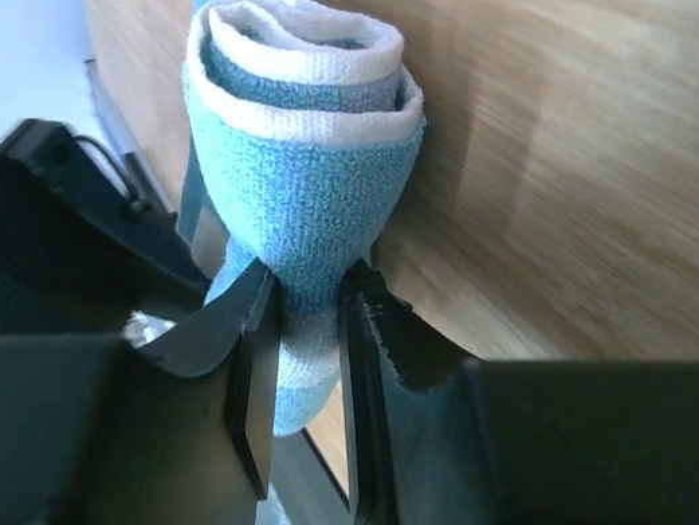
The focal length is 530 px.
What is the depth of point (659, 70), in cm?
7.8
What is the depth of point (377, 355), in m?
0.079
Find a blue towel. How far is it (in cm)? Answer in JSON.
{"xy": [305, 102], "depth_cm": 11.0}
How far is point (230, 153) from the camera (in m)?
0.112
